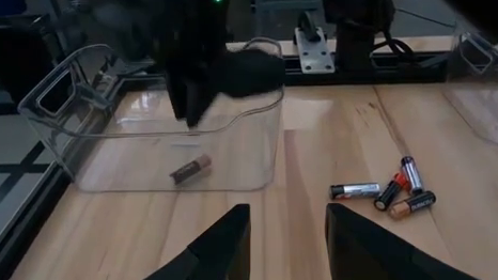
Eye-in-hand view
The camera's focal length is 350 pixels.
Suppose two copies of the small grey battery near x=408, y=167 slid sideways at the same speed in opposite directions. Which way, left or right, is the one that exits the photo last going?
Left.
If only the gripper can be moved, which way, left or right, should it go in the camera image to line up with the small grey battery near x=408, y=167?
Right.
